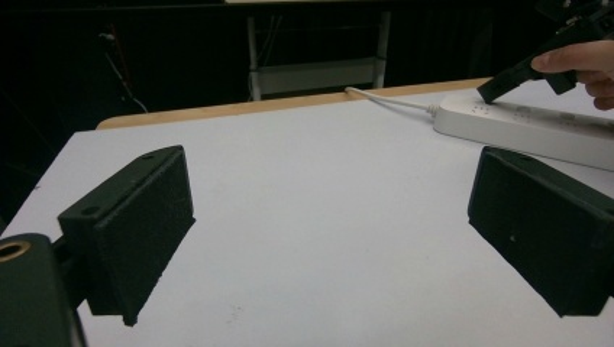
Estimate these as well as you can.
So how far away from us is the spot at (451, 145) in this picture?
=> 36.1 cm
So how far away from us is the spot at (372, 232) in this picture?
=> 24.2 cm
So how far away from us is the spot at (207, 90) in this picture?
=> 183.0 cm
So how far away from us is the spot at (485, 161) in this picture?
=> 9.2 cm
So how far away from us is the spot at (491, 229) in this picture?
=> 9.1 cm
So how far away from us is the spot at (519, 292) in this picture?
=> 19.4 cm
